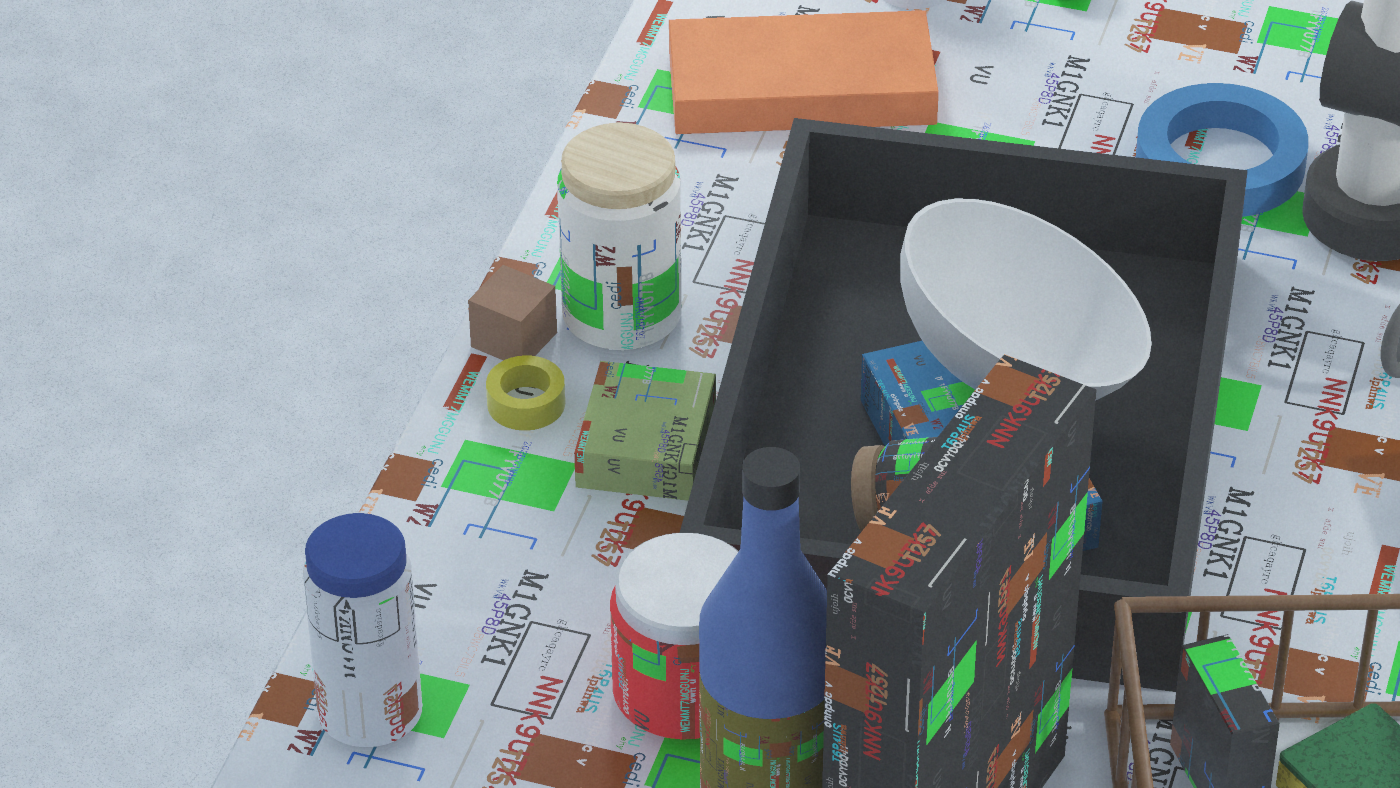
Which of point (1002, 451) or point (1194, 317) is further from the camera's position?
point (1194, 317)

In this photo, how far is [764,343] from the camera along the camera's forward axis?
8.208 ft

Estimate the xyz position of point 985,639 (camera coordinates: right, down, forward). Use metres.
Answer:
(0.151, 0.130, 2.076)

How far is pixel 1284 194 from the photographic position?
265.1cm

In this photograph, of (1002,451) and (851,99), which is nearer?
(1002,451)

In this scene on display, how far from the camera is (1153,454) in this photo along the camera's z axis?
2472mm

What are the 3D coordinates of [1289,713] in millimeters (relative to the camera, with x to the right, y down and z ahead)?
(345, 187, 2304)

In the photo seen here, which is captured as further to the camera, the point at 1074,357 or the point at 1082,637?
the point at 1074,357

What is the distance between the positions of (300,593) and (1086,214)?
3.405 feet

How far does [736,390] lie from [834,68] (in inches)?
15.18

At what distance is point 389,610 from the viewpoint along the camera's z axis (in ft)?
7.291

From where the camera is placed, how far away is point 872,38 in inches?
107.97

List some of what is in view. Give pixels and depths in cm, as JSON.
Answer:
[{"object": "bowl", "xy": [1018, 297], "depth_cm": 249.9}, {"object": "jar", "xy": [620, 236], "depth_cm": 247.7}]

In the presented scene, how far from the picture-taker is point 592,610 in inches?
93.65

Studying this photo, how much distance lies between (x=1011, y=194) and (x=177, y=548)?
109.9cm

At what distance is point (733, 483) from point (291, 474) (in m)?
1.132

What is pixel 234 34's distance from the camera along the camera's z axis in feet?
13.034

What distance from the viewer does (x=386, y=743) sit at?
2.291 m
